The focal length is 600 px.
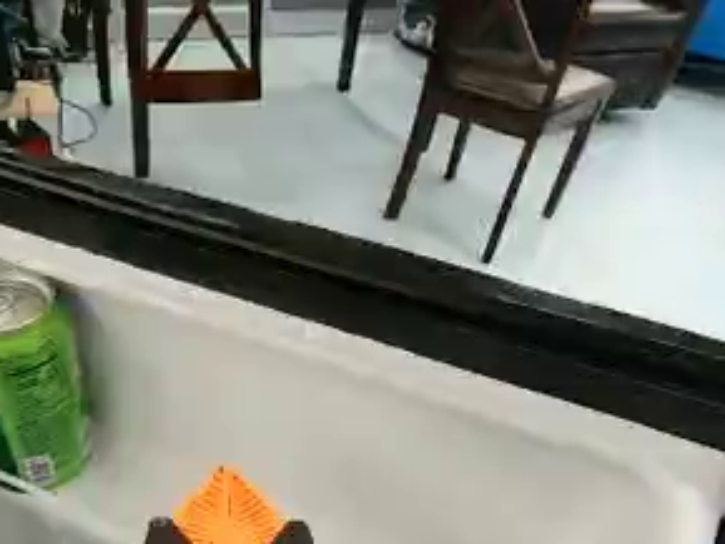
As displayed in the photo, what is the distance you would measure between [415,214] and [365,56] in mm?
1783

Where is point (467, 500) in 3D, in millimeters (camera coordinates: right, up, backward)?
(51, -110, -290)

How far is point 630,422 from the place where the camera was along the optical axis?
0.802 ft

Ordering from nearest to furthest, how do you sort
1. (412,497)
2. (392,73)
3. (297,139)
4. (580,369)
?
(580,369) < (412,497) < (297,139) < (392,73)

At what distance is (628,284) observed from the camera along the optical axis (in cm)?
197.9

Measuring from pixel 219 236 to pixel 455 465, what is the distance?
15.2 centimetres

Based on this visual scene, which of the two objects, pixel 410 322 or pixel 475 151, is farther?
pixel 475 151

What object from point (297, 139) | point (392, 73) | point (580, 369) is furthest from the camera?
point (392, 73)

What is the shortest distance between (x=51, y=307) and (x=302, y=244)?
131mm

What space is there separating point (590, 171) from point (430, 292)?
2586 mm

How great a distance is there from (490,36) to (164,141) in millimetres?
1150

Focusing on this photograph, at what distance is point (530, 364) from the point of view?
0.803 feet

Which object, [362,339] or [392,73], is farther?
[392,73]

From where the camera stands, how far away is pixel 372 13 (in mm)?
4064

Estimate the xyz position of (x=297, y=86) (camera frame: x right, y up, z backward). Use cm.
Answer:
(-32.6, 85.0, -304.8)

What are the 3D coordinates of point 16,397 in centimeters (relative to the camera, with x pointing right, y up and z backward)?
(-16.9, -5.9, -26.4)

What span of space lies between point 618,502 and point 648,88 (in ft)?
10.394

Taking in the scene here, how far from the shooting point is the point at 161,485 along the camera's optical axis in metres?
0.323

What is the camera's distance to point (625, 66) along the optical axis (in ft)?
9.738

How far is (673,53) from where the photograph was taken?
3.047m

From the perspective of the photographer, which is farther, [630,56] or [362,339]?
[630,56]

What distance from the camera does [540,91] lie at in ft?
5.821

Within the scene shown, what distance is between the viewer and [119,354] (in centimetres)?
31.6
